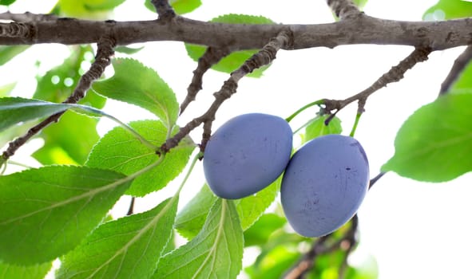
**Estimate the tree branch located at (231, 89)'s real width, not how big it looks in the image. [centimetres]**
0.5 cm.

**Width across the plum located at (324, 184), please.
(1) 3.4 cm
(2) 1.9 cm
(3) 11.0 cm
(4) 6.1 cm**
1

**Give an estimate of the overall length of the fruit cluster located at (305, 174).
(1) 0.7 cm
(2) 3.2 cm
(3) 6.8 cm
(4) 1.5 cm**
3

